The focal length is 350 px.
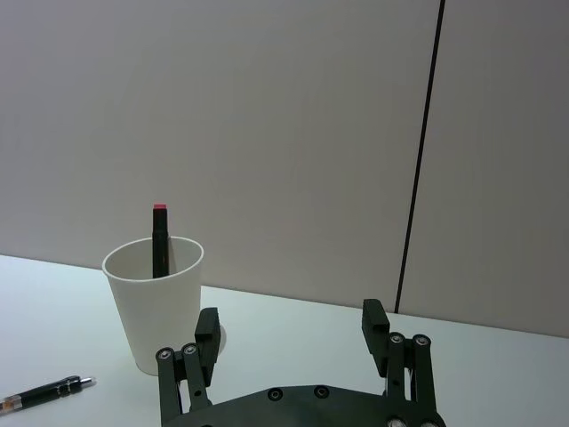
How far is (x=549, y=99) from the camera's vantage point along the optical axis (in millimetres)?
322

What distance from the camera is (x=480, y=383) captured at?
344mm

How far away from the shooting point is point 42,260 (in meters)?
0.553

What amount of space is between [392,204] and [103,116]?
37.1cm

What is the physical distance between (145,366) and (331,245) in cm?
23.9

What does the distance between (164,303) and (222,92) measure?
0.779 feet

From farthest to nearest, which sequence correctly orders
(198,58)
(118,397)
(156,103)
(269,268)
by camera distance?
(269,268), (156,103), (198,58), (118,397)

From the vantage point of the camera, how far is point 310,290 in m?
0.459

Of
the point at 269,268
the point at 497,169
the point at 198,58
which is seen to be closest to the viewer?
the point at 497,169

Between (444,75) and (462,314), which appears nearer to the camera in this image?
(444,75)

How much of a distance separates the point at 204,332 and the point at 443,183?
314 mm

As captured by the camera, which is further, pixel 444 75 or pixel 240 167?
pixel 240 167

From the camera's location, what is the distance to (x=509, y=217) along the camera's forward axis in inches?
14.48

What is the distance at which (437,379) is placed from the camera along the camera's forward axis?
0.350 metres

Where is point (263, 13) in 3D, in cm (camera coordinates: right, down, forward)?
(-2.0, -20.5, 35.6)

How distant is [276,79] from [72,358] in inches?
14.50

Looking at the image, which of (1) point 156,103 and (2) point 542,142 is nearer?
(2) point 542,142

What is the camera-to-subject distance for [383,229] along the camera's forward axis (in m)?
0.407

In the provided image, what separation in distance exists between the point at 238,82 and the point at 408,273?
11.67 inches

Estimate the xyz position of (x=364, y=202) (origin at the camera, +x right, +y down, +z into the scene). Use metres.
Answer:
(0.094, -0.013, 0.401)

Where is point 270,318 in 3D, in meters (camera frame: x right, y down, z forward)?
(-0.015, 0.127, 0.425)

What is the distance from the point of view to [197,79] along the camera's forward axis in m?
0.396

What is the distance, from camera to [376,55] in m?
0.345
